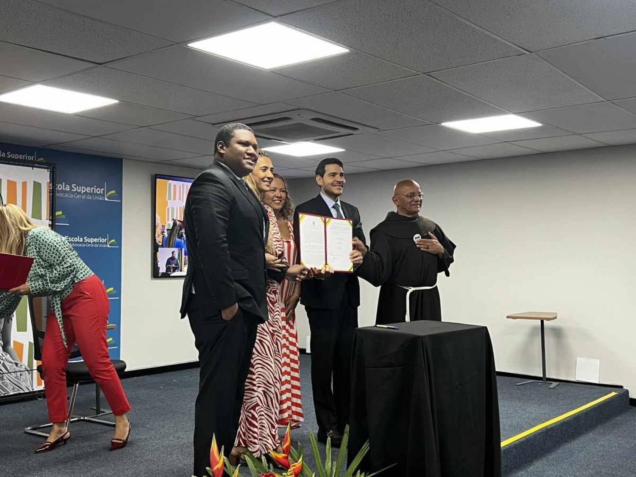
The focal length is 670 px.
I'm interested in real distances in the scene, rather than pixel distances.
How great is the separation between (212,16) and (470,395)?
1.84m

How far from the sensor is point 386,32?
9.86ft

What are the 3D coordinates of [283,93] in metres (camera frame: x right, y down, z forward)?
(-0.21, -0.88, 4.09)

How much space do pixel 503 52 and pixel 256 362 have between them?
1928 millimetres

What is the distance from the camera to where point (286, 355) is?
364 centimetres

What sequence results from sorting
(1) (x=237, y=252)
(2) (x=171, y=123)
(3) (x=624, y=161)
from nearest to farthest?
(1) (x=237, y=252), (2) (x=171, y=123), (3) (x=624, y=161)

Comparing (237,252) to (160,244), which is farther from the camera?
(160,244)

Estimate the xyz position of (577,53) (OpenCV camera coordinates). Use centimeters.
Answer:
(129, -92, 334)

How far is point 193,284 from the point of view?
262cm

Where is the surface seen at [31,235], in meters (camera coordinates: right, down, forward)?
(-1.59, -0.01, 3.73)

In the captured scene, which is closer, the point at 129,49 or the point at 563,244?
the point at 129,49

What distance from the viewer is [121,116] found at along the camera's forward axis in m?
4.71

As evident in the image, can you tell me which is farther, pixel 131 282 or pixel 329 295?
pixel 131 282

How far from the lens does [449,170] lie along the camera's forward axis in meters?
7.20

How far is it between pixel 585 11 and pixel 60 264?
2952 millimetres

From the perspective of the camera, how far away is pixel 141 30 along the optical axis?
2945mm

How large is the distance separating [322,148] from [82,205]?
7.49 ft

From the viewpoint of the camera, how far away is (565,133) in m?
5.45

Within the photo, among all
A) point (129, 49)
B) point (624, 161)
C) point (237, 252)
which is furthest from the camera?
point (624, 161)

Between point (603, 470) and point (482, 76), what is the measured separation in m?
2.40

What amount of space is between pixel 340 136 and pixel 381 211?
239 centimetres

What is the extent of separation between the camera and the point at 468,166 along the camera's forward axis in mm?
7055

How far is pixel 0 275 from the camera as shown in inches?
139
